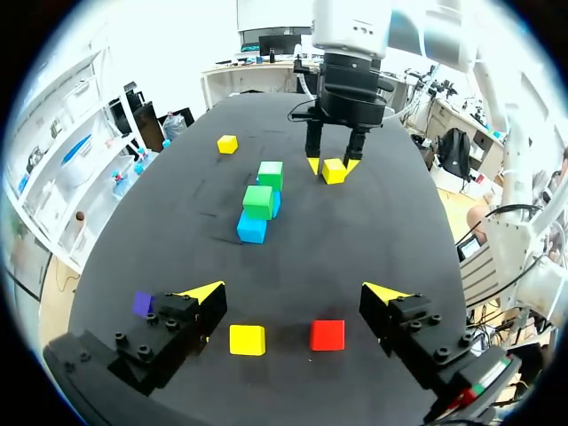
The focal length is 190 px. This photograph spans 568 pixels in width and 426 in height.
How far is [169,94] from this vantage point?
1640mm

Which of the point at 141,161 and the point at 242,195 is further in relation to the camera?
the point at 141,161

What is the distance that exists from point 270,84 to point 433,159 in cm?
264.5

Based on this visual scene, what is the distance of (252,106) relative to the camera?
0.546 meters

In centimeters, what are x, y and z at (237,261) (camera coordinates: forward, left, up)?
(22.4, 6.9, -5.6)

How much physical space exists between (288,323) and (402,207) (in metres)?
0.253

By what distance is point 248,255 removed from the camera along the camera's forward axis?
0.229 meters

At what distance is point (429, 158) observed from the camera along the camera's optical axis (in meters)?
1.462

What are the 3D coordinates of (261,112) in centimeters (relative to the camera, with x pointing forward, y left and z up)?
(50.9, 9.7, 32.5)

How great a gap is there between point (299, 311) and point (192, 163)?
14.00 inches

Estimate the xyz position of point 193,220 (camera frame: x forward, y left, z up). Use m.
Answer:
(0.261, 0.154, -0.006)

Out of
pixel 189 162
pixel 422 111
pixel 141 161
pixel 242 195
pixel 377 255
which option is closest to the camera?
pixel 377 255

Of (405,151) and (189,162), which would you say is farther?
(405,151)

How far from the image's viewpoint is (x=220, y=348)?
0.514 feet

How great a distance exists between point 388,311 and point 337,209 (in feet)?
0.691

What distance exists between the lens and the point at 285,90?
2.547m

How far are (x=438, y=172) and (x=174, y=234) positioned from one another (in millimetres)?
1859

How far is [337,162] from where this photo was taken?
29.6 cm

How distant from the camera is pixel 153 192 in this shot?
30.2 centimetres

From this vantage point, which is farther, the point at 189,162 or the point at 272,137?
the point at 272,137

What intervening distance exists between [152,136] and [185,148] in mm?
1485

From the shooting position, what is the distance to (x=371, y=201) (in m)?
0.285

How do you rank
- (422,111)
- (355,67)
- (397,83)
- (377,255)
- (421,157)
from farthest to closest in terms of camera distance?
(397,83) > (422,111) > (421,157) > (377,255) > (355,67)
